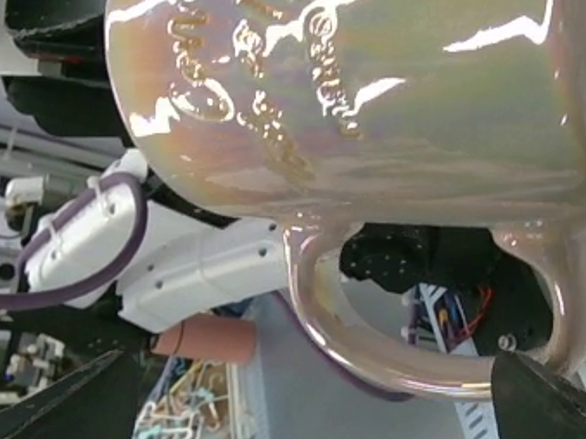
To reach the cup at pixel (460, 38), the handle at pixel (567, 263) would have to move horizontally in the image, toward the left.
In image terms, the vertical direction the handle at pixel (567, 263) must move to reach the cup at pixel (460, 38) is up.
